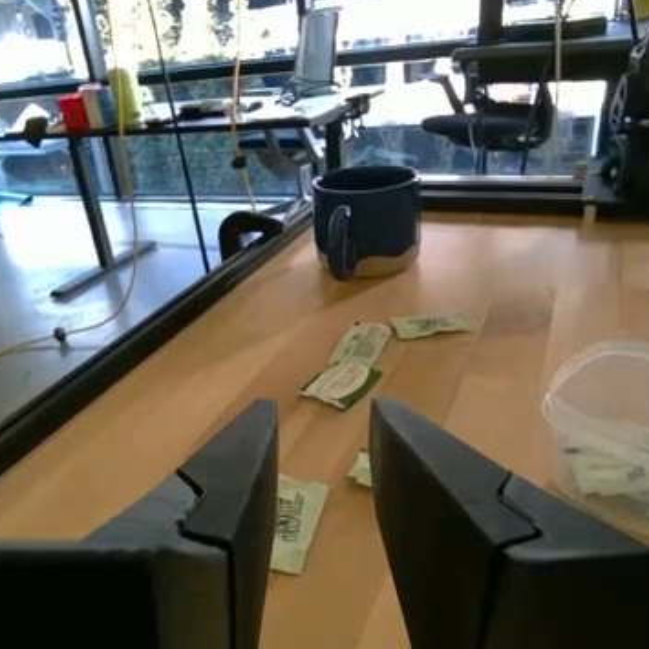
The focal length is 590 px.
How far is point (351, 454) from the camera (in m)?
0.347
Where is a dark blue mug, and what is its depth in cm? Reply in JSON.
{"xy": [368, 203], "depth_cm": 53.6}
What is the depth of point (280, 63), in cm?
325.2
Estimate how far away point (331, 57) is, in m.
2.581
